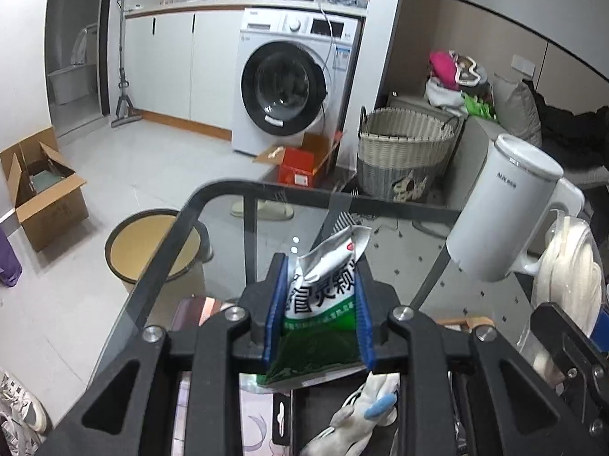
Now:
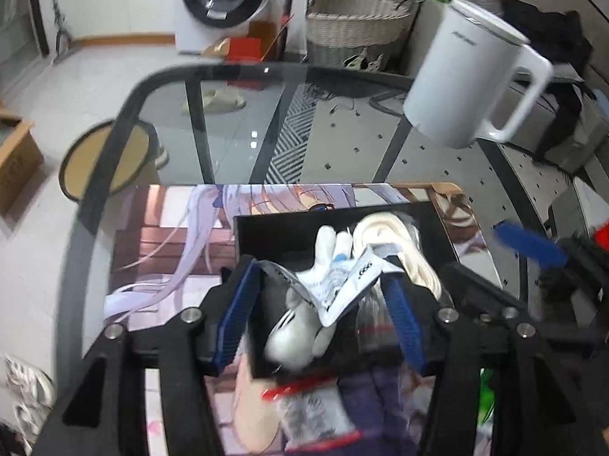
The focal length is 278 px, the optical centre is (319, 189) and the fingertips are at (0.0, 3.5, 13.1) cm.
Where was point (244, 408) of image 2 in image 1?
out of view
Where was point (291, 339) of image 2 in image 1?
[327, 448]
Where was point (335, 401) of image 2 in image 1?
out of view
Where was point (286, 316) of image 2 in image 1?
[326, 431]
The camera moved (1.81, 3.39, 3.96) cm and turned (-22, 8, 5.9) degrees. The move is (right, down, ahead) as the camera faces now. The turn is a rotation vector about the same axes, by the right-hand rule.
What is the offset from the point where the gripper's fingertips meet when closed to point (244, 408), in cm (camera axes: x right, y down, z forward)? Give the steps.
In image 1: out of view, so can't triangulate
Depth ≈ 16.7 cm
Right of the camera ≈ -6.1 cm
Down from the camera ≈ 17.9 cm
From the fingertips = (right, down, depth) - fingertips = (-6.1, 17.9, 16.7) - (0.0, 3.5, 13.1) = (-6.1, 14.4, 3.6) cm
Between the fingers? no
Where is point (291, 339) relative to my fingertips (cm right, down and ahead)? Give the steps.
In image 1: (327, 448)
Lens distortion: too large to triangulate
Depth ≈ 17.6 cm
Right of the camera ≈ -2.0 cm
Down from the camera ≈ 10.6 cm
From the fingertips = (right, down, depth) - fingertips = (-2.0, 10.6, 17.6) - (0.0, 3.5, 13.1) = (-2.0, 7.1, 4.5) cm
Between the fingers? no
